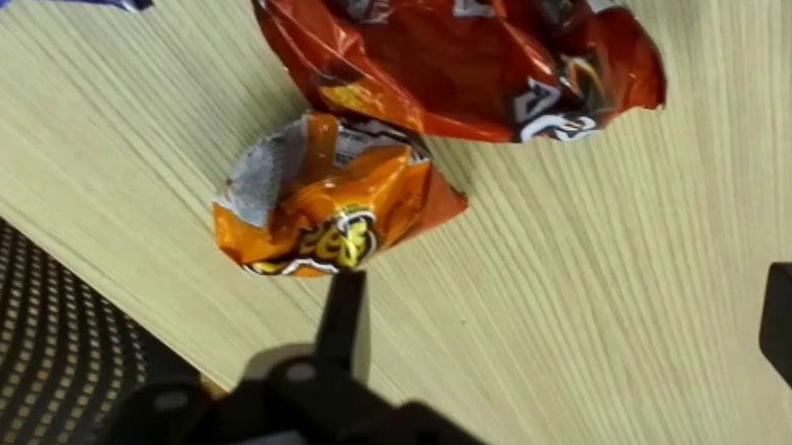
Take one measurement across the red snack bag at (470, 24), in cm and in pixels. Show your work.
Actual span ~ 12.1 cm
Edges: (257, 17), (644, 31)
Span in pixels = sqrt((644 - 257)**2 + (31 - 17)**2) = 387 px
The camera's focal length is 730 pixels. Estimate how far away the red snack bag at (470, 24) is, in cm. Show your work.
Distance = focal length * actual span / span in pixels = 730 * 12.1 / 387 = 22.8 cm
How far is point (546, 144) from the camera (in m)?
0.33
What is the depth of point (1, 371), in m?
0.61
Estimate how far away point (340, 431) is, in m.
0.10
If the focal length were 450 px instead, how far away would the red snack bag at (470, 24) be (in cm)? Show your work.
Distance = focal length * actual span / span in pixels = 450 * 12.1 / 387 = 14.1 cm
